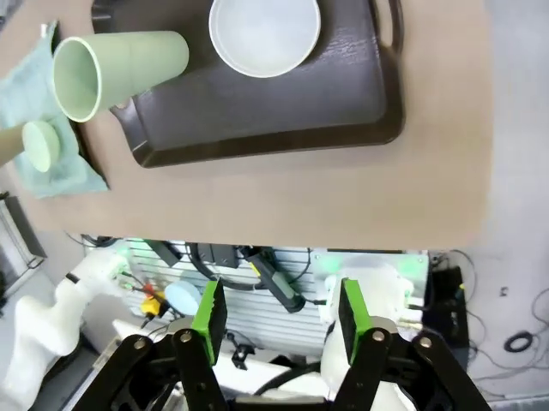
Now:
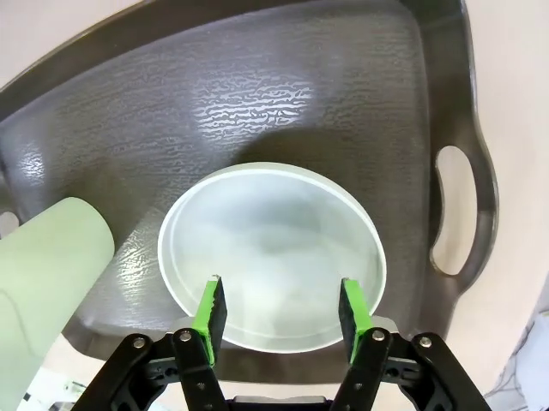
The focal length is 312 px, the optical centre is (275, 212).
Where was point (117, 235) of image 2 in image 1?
[191, 49]
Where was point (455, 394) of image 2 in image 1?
on the gripper
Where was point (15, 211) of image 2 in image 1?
hidden
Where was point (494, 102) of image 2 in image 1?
out of view
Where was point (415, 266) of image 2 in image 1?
[371, 49]
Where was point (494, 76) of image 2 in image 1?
out of view
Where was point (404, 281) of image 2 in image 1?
[367, 61]
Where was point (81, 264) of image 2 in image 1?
[168, 50]
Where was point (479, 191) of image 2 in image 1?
out of view
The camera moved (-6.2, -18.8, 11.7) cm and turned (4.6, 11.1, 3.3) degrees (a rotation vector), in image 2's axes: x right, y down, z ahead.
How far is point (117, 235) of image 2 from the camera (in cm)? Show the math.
Same point in image 1: (191, 49)
Lens distortion: too large to triangulate
Depth: about 22.0 cm
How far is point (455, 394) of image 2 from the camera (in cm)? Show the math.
Same point in image 1: it moves with the camera, so can't triangulate
Depth: about 7.1 cm
